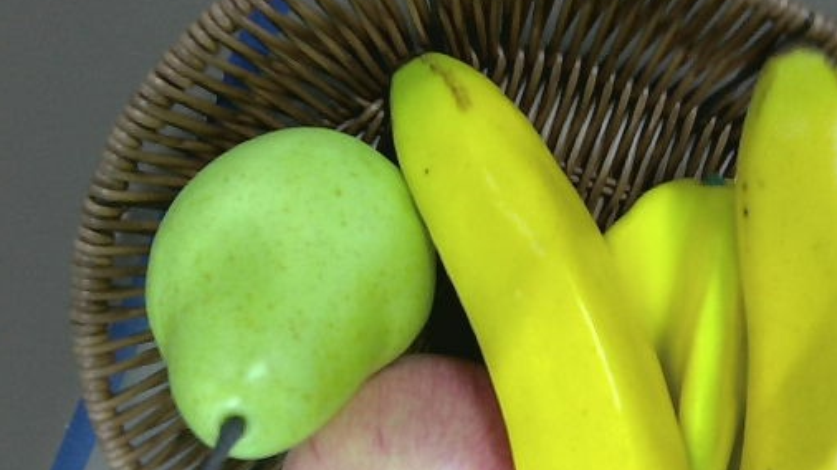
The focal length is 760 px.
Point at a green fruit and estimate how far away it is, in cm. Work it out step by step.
Location: (290, 280)
Edges: (169, 381), (398, 173)
Size in pixels = √((398 − 169)² + (381 − 173)²) = 309 px
Actual size ≈ 7.3 cm
Depth = focal length × actual size ÷ size in pixels = 760 × 7.3 ÷ 309 = 18.0 cm
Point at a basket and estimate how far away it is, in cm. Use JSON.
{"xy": [624, 38], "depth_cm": 22.0}
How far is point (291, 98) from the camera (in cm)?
22.2
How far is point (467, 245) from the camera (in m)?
0.186
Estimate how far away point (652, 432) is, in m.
0.173
